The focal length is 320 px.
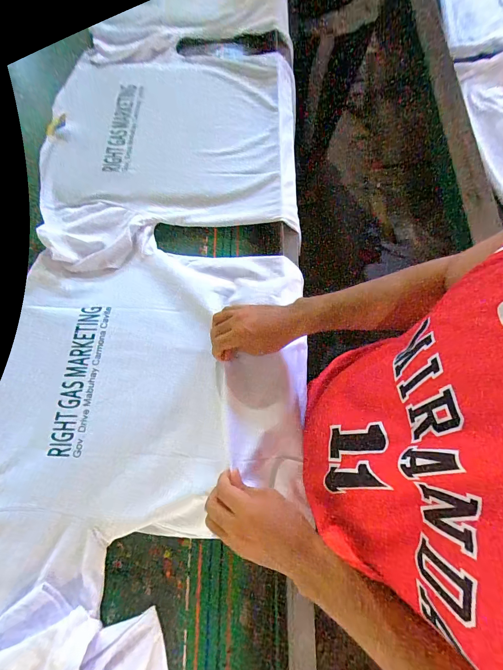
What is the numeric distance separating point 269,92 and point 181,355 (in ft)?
2.046

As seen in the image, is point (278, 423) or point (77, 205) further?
point (77, 205)

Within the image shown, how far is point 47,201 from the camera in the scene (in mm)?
630

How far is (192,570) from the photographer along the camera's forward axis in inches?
19.10

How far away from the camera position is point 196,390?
50.4cm

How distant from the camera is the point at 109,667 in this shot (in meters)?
0.437

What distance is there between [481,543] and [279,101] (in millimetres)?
833

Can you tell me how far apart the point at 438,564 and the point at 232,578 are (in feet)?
1.196

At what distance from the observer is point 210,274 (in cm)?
60.7

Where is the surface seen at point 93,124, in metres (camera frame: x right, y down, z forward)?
(-0.329, -0.440, 0.674)

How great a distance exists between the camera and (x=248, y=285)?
1.952 feet

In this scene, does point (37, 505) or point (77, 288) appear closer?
point (37, 505)

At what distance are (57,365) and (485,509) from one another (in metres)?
0.579

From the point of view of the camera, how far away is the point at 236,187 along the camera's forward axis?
0.668 meters

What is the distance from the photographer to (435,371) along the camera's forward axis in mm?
259

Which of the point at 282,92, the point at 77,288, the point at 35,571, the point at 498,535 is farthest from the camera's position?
the point at 282,92

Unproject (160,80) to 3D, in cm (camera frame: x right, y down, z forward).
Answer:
(-19.8, -55.8, 71.0)

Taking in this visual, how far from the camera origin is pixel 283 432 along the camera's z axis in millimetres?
486

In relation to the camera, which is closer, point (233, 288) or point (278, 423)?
point (278, 423)

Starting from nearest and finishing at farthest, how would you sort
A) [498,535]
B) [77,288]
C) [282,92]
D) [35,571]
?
[498,535] → [35,571] → [77,288] → [282,92]

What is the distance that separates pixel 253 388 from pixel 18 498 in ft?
1.254

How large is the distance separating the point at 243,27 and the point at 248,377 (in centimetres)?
81.2

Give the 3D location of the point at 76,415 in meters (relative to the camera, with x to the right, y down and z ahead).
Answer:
(-0.272, 0.125, 0.505)
